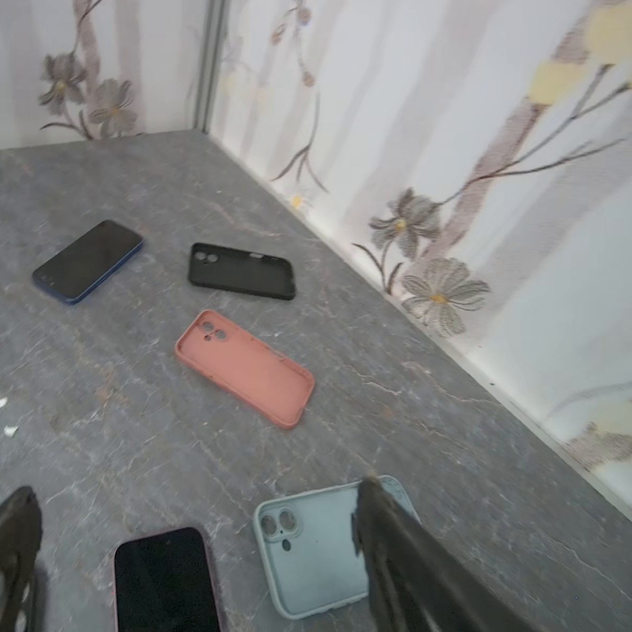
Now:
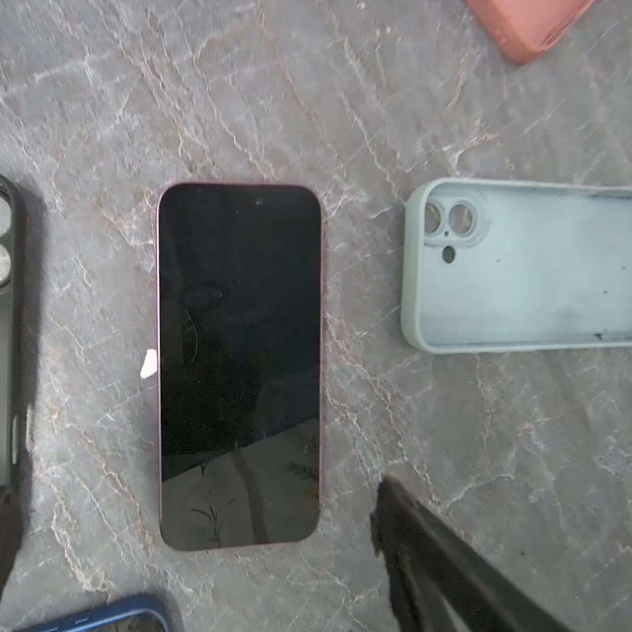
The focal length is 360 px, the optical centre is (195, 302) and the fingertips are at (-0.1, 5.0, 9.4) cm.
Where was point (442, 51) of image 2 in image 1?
[249, 433]
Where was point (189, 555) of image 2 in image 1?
out of view
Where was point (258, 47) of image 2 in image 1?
[159, 455]
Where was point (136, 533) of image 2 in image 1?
out of view
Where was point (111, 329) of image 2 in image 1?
out of view
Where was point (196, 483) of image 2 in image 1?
out of view
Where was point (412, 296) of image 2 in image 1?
[272, 581]
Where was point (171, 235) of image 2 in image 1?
[122, 577]
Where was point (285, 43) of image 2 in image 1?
[172, 450]
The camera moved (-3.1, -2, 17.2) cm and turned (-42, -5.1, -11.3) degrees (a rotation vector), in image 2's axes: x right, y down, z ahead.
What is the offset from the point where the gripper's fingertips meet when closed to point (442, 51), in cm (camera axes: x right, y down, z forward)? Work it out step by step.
Match in image 1: (249, 433)
Lens distortion: small
With the camera's turn undone = (249, 433) rotated by (42, 5.1, 11.3) degrees = (284, 170)
Shift in x = 284 − 442 = -158 px
Pixels from centre = 284 − 195 = 89 px
Depth = (focal length × move right − pixels from centre × move ahead) / shift = (360 × (-3.1) − 89 × 17.2) / (-158) = (-1116 − 1530.8) / (-158) = -2646.8 / (-158) = 16.8 cm
Right of the camera ≈ 11.5 cm
Down from the camera ≈ -11.0 cm
From the fingertips = (right, down, depth) − fingertips = (11.5, -11.0, 16.8) − (-0.1, 5.0, 9.4) = (11.6, -16.0, 7.4) cm
If I closed now, would that point be between the fingertips? no
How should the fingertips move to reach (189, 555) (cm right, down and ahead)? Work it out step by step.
Match in image 1: out of view, so can't triangulate
Depth by eye ≈ 16.0 cm
Right of the camera ≈ -0.2 cm
Down from the camera ≈ 10.6 cm
From the fingertips = (right, down, depth) − fingertips = (-0.2, 10.6, 16.0) − (-0.1, 5.0, 9.4) = (-0.1, 5.6, 6.6) cm
If I closed now, would that point be between the fingertips? no
